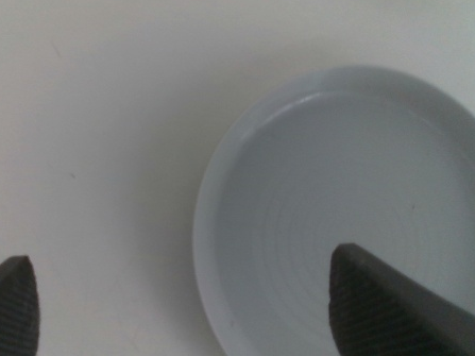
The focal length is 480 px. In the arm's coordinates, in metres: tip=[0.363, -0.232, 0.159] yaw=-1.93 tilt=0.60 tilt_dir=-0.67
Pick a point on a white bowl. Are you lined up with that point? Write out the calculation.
White bowl: at (357, 160)
Going straight down, the gripper lands at: (132, 278)
Offset right in the picture: about 0.118 m
Offset up in the picture: about 0.057 m
Picture right, in the arm's axes = (cos(yaw), sin(yaw)) = (cos(-1.93), sin(-1.93)) = (-0.352, -0.936)
Picture up, in the arm's axes = (-sin(yaw), cos(yaw)) = (0.936, -0.352)
Move = offset right * picture right + offset up * picture up = 0.118 * (-0.352, -0.936) + 0.057 * (0.936, -0.352) = (0.012, -0.131) m
Target = tip + move = (0.363, -0.232) + (0.012, -0.131) = (0.375, -0.363) m
Distance to move = sqrt(0.012^2 + (-0.131)^2) = 0.132 m
Lined up (within 0.02 m)? 0.132 >= 0.02, so no
